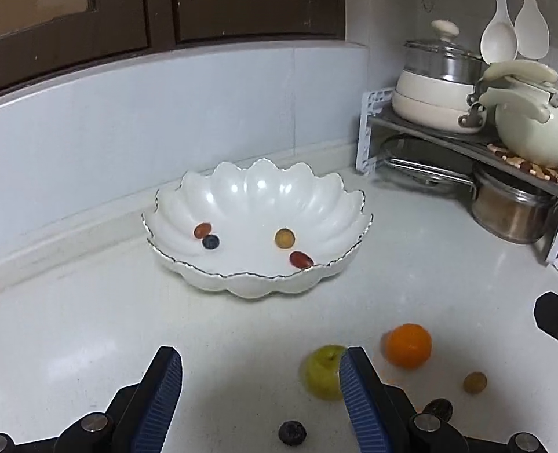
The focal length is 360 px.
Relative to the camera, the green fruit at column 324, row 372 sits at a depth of 27.0 centimeters.
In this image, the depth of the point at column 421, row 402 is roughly 28.0 centimeters.
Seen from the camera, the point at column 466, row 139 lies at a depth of 50.9 centimeters.
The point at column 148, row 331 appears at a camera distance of 35.4 centimeters.
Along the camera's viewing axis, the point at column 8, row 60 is 34.8 centimeters out.
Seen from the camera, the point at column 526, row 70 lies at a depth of 39.4 centimeters.
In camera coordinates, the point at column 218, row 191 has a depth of 53.7 centimeters.
